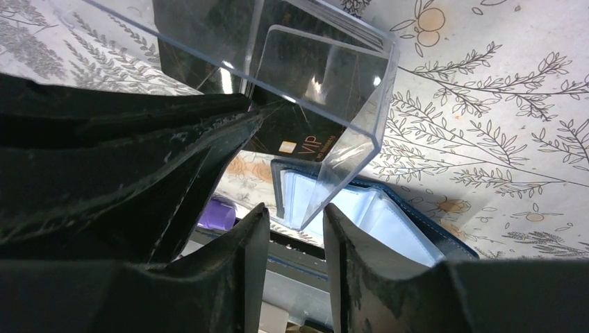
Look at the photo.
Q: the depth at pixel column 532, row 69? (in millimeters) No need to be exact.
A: approximately 123mm
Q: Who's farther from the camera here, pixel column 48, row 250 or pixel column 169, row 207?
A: pixel column 169, row 207
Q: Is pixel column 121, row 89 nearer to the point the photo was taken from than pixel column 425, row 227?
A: no
